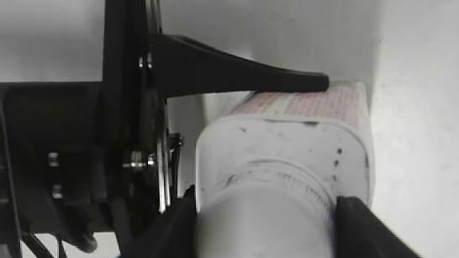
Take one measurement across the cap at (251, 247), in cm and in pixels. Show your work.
True size ~ 3.5 cm
Endpoints: (197, 247), (332, 247)
Size in pixels = 332 - 197 = 135 px
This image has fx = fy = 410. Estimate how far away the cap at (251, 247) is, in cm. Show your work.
Distance from the camera = focal length * true size / size in pixels = 410 * 3.5 / 135 = 10.6 cm
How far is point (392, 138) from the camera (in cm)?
21.1
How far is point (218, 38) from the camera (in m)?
0.210
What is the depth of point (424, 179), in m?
0.216
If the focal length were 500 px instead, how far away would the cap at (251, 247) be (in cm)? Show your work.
Distance from the camera = focal length * true size / size in pixels = 500 * 3.5 / 135 = 13.0 cm
